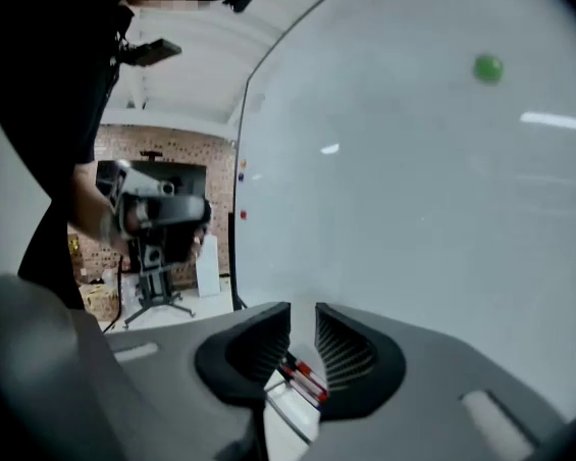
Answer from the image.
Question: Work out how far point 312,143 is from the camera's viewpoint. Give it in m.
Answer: ~0.220 meters

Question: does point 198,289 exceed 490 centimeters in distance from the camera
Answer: no

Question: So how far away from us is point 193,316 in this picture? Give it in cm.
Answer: ~154.1 centimeters

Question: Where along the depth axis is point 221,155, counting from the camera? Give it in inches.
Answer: ~82.5 inches

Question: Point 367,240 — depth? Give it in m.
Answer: ~0.160 meters

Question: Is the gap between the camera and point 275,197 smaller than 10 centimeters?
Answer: no

